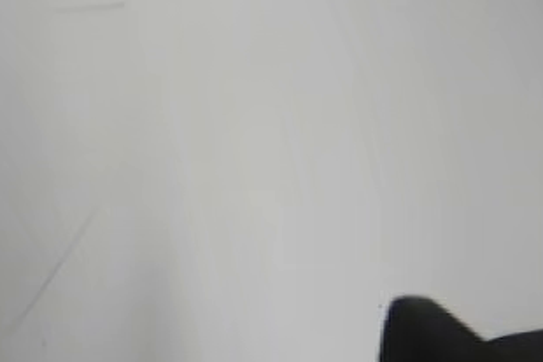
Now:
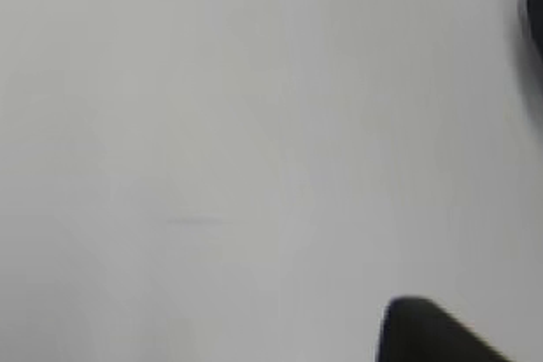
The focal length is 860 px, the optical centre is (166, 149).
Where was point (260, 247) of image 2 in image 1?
[180, 31]
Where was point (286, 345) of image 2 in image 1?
[221, 142]
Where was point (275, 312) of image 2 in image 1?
[206, 105]
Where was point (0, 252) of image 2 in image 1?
out of view
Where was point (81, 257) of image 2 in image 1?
out of view
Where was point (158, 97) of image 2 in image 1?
out of view
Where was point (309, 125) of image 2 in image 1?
out of view
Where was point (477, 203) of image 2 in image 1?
out of view
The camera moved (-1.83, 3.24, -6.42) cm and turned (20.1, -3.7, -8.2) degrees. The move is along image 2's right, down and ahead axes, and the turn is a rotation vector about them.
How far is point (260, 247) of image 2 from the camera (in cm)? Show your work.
In image 1: (180, 31)
Lens distortion: small
With the camera's turn undone = (180, 31) rotated by (-20.1, 3.7, 8.2) degrees = (232, 343)
Shift in y = 343 - 247 = 96 px
Pixels from centre = 343 - 149 = 194 px
Depth = (focal length * move down - pixels from centre * move ahead) / shift = (860 * 3.24 - 194 * (-6.42)) / 96 = (2786.4 - (-1245.48)) / 96 = 4031.88 / 96 = 42.0 cm
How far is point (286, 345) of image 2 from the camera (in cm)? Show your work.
In image 1: (221, 142)
Lens distortion: small
With the camera's turn undone = (221, 142) rotated by (-20.1, 3.7, 8.2) degrees = (260, 469)
Shift in y = 469 - 345 = 124 px
Pixels from centre = 469 - 149 = 320 px
Depth = (focal length * move down - pixels from centre * move ahead) / shift = (860 * 3.24 - 320 * (-6.42)) / 124 = (2786.4 - (-2054.4)) / 124 = 4840.8 / 124 = 39.0 cm
